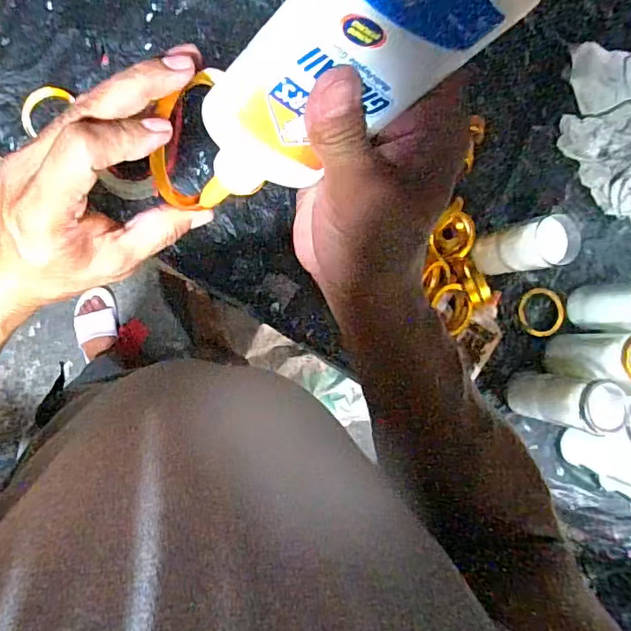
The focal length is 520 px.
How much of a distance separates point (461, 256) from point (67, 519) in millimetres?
663

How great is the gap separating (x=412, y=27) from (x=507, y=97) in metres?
0.676

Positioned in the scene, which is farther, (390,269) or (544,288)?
(544,288)

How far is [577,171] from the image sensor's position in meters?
0.837

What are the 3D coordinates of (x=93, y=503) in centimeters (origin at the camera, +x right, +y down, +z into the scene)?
(-10.5, 8.9, 22.8)

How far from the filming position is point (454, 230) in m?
0.765

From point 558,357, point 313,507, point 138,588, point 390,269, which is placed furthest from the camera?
point 558,357

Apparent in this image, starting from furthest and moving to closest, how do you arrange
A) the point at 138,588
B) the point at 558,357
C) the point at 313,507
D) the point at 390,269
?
the point at 558,357, the point at 390,269, the point at 313,507, the point at 138,588

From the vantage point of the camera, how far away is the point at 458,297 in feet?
2.478

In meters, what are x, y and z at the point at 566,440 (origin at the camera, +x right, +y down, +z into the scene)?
(0.355, 0.183, 0.823)

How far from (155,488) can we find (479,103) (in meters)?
0.749

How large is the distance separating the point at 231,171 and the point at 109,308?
1073mm

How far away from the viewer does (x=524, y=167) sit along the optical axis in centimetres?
82.8

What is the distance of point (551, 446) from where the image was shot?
83.7cm

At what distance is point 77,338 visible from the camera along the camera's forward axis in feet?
3.934

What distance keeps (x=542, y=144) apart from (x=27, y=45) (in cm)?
72.8

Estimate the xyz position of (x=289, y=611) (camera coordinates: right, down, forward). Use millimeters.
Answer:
(-12, 118, 207)

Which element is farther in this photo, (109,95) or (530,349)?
(530,349)

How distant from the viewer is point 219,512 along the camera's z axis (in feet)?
0.772

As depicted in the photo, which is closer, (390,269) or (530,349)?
(390,269)

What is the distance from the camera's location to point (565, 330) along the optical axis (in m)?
0.838

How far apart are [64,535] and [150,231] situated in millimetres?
157

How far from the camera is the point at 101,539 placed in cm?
20.9
